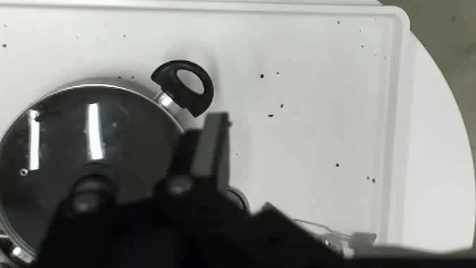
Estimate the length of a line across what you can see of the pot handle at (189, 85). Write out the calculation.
True size ≈ 8.0 cm
Edges: (165, 63), (209, 104)
Size in the image = sqrt((209 - 165)^2 + (104 - 63)^2) = 60 px
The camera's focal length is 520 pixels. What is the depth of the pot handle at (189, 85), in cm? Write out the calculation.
Distance from the camera = focal length * true size / size in the image = 520 * 8.0 / 60 = 69.3 cm
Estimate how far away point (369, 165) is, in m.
0.863
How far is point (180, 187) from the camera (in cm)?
11.4
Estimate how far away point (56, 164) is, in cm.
66.0
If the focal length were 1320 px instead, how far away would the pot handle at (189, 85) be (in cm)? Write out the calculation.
Distance from the camera = focal length * true size / size in the image = 1320 * 8.0 / 60 = 176.0 cm
